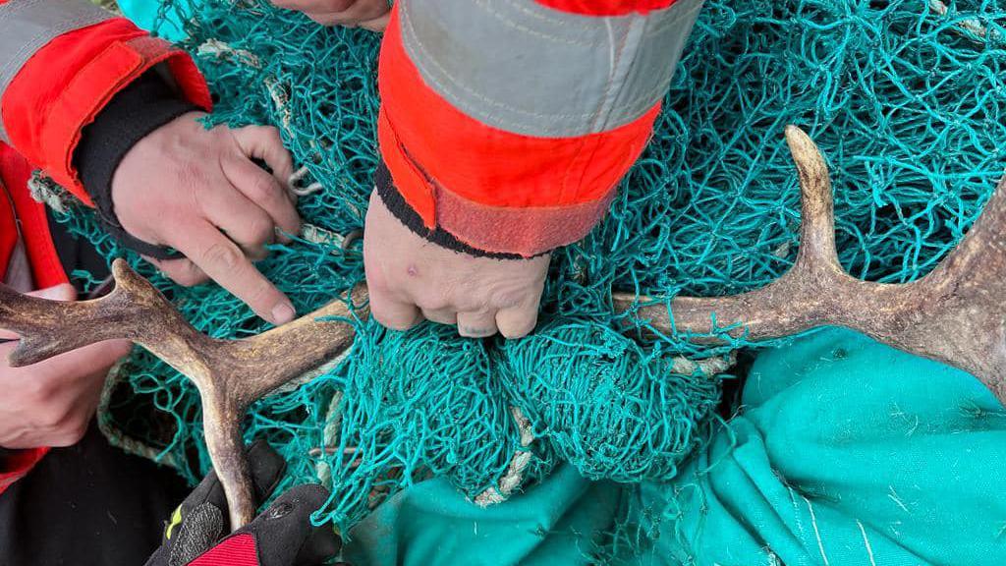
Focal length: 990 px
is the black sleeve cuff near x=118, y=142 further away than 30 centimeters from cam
yep
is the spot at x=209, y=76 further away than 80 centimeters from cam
nope
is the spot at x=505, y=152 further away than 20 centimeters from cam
yep
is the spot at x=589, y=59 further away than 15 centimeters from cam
yep
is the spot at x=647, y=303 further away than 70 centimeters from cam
nope
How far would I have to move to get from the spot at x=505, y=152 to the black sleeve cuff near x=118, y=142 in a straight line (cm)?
26.9 centimeters
